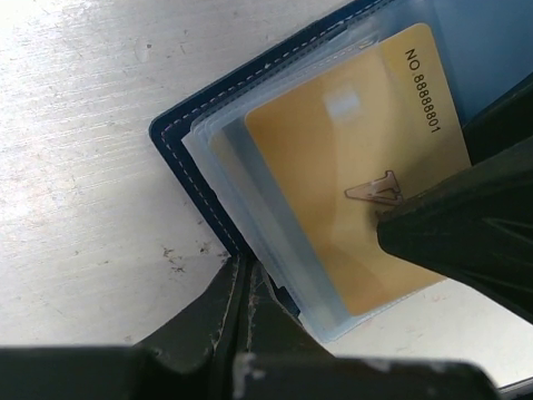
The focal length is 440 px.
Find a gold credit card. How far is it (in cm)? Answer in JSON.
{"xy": [365, 136], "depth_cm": 12.4}
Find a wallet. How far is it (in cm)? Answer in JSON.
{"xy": [345, 120], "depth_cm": 12.2}
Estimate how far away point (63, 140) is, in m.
0.122
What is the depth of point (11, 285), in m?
0.137
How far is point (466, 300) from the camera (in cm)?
18.3
